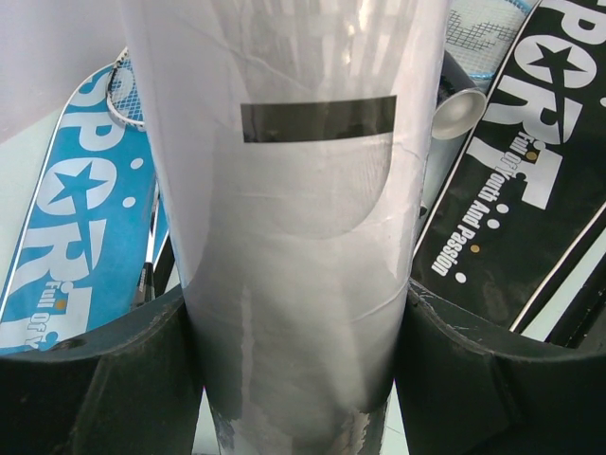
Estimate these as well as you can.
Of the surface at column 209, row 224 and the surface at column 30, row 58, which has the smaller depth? surface at column 209, row 224
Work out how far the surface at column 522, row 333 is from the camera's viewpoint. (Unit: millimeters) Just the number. 340
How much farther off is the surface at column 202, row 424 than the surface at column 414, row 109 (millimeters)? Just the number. 263
